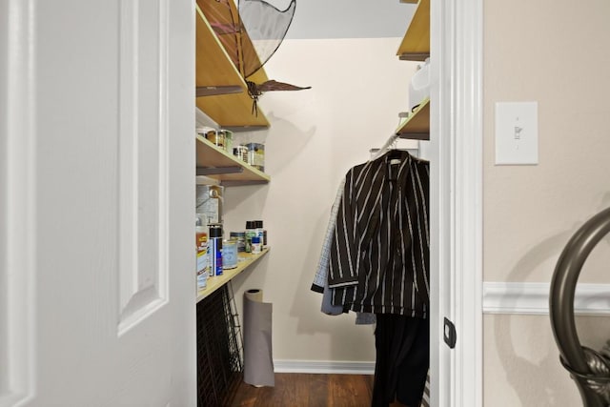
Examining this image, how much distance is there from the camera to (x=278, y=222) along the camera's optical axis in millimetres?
2182

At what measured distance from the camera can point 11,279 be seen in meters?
0.28

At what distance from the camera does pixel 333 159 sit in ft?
7.09

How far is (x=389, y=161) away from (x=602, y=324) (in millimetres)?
1078

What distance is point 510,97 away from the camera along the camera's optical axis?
25.0 inches

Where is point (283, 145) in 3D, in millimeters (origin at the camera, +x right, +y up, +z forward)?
(-143, 389, 2191)

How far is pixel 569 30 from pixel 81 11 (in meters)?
0.81

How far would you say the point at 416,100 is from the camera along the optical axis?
4.68 feet

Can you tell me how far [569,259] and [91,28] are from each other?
67 cm

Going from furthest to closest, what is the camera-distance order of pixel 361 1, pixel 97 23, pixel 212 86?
pixel 361 1 → pixel 212 86 → pixel 97 23

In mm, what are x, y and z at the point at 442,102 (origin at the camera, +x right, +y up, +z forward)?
(283, 208, 673)

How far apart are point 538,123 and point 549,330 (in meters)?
0.40

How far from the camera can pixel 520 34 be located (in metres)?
0.63

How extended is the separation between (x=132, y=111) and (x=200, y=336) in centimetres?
140

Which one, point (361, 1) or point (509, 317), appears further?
point (361, 1)

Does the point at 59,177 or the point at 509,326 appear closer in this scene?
the point at 59,177

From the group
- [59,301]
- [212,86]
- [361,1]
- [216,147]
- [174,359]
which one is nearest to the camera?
[59,301]

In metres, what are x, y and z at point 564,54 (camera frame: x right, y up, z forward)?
(0.50, 0.28, 0.63)

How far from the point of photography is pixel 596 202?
621 millimetres

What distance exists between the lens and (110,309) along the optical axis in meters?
0.40

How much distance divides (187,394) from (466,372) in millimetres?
555

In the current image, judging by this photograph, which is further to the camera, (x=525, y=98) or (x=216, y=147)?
(x=216, y=147)

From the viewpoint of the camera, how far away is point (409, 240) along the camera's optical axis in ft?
4.73
